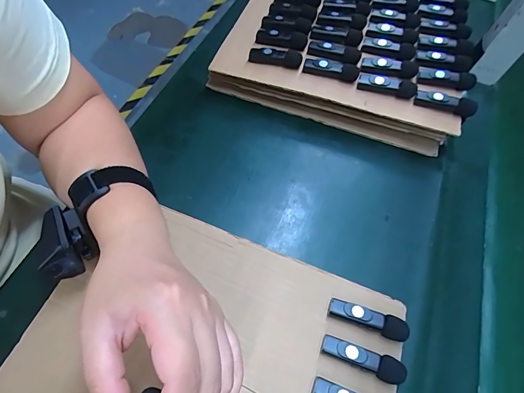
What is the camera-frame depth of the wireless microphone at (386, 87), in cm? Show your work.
Opposite edges: (357, 79), (416, 91)
Real span parallel to the image plane ≈ 7.0 cm
Span in the image = sqrt((416 - 357)^2 + (91 - 79)^2) = 60 px
Focal length ≈ 350 px
Depth = focal length * real span / span in the image = 350 * 7.0 / 60 = 40.8 cm
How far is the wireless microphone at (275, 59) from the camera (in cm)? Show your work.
Opposite edges: (249, 52), (302, 61)
Real span parallel to the image plane ≈ 6.5 cm
Span in the image = sqrt((302 - 249)^2 + (61 - 52)^2) = 54 px
Depth = focal length * real span / span in the image = 350 * 6.5 / 54 = 42.1 cm
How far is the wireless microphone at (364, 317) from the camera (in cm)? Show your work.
Opposite edges: (329, 302), (409, 334)
Real span parallel to the image plane ≈ 7.4 cm
Span in the image = sqrt((409 - 329)^2 + (334 - 302)^2) = 86 px
Depth = focal length * real span / span in the image = 350 * 7.4 / 86 = 30.1 cm
